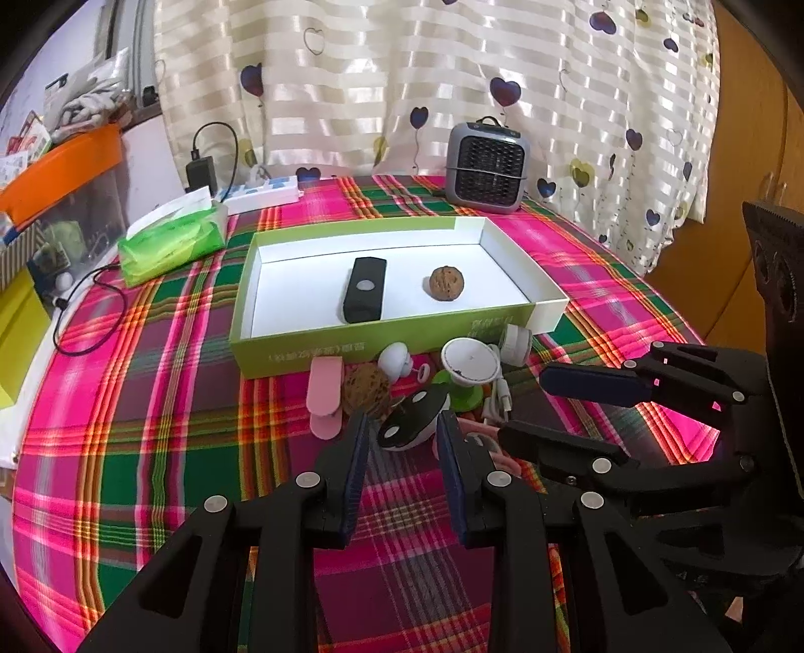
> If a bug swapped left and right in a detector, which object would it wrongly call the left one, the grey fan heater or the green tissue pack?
The grey fan heater.
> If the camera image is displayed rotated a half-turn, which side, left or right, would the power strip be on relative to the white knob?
Right.
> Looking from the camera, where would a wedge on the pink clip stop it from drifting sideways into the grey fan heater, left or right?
Right.
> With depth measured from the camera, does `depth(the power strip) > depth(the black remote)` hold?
Yes.
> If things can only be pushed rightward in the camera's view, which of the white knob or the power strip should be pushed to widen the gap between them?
The white knob.
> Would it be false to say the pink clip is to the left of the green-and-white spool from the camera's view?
No.
